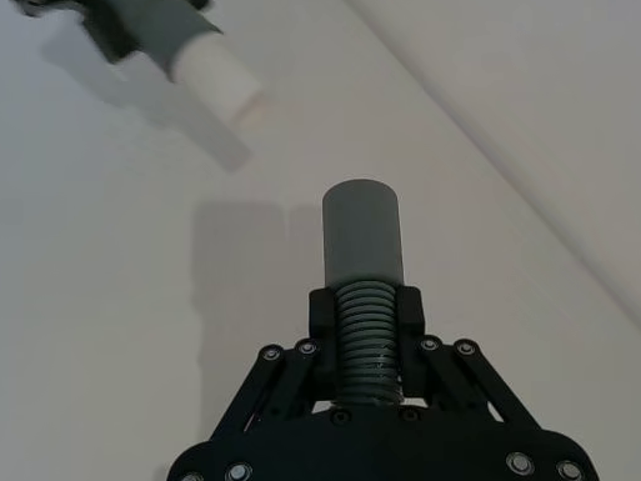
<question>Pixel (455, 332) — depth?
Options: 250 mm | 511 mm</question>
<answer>250 mm</answer>
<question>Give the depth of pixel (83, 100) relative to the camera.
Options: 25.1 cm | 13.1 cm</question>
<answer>25.1 cm</answer>
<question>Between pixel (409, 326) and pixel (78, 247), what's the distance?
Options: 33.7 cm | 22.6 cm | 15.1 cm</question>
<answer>15.1 cm</answer>
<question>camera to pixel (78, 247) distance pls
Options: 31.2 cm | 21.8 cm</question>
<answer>21.8 cm</answer>
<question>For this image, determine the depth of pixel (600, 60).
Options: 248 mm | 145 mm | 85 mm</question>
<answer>248 mm</answer>
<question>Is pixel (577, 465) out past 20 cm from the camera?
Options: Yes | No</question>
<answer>No</answer>
